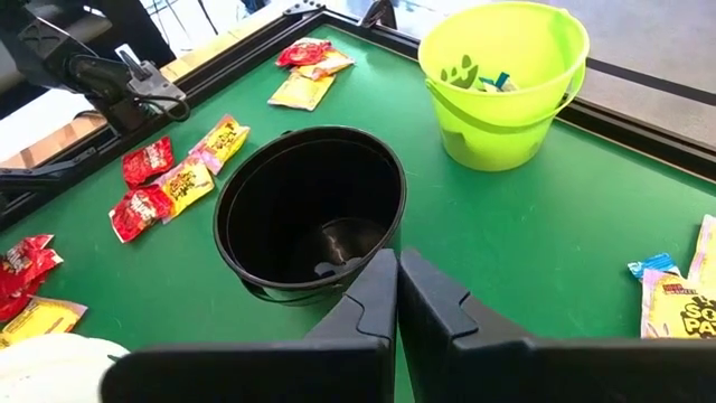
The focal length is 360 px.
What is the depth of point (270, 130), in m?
0.505
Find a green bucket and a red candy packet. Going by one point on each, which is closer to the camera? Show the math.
Green bucket: pixel (518, 38), depth ≈ 38.3 cm
Red candy packet: pixel (148, 161), depth ≈ 50.2 cm
Depths: 38.3 < 50.2
Closer to the camera: green bucket
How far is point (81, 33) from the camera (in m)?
0.685
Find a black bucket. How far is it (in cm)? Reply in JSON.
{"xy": [311, 205], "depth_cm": 36.2}
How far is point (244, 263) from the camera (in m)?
0.270
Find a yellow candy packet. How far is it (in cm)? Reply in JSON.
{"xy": [677, 308], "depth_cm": 26.6}
